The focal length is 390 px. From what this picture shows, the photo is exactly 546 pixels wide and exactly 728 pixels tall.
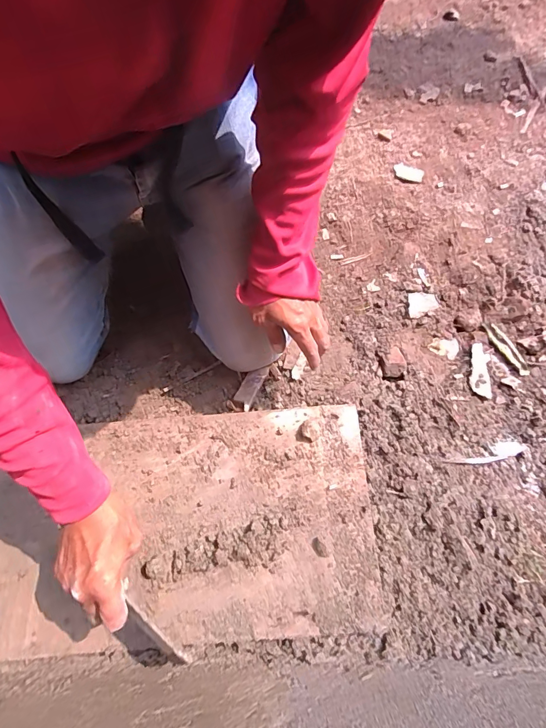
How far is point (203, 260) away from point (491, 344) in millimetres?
497

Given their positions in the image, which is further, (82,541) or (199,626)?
(199,626)

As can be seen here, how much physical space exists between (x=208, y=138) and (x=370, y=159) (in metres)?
0.51

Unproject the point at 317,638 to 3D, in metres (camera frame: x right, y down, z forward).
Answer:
(0.059, 0.363, 0.512)

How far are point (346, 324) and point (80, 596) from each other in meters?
0.54

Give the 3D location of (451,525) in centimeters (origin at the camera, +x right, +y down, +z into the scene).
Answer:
(25.8, 23.3, 55.8)

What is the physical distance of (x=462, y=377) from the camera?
64.2cm

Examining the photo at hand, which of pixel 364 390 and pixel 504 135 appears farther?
pixel 504 135

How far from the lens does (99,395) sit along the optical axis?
2.203 ft

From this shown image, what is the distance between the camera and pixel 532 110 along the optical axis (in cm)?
85.2

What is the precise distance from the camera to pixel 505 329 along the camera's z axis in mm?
666

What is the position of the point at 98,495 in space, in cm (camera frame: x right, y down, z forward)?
(-17.9, 13.5, 39.6)

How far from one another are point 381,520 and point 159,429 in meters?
0.36

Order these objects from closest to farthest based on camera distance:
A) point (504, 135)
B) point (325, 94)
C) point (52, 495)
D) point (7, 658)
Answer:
point (325, 94), point (52, 495), point (7, 658), point (504, 135)

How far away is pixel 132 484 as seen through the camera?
22.42 inches

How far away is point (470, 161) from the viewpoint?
80.7cm

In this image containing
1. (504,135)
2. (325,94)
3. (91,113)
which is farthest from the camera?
(504,135)

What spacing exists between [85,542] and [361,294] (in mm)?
567

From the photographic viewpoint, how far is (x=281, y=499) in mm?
560

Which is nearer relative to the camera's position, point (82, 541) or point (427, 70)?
point (82, 541)

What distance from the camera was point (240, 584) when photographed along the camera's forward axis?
0.53 meters

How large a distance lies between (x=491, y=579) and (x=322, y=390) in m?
0.35

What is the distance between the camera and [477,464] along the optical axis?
58.6cm
